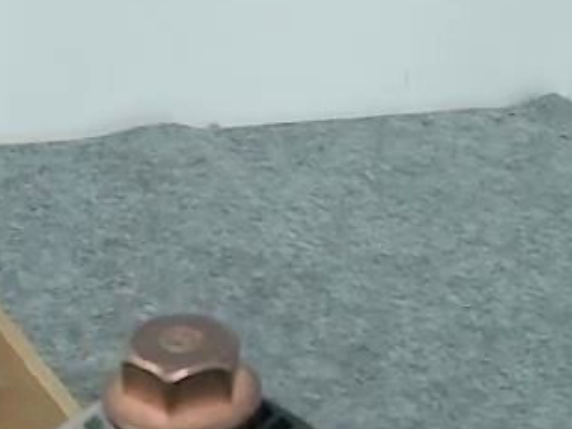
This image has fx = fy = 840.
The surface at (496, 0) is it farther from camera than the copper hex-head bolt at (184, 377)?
Yes.
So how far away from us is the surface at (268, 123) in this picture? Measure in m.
0.626 metres.
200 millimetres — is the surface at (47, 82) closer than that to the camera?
No.
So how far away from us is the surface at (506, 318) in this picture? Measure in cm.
47.6 centimetres.
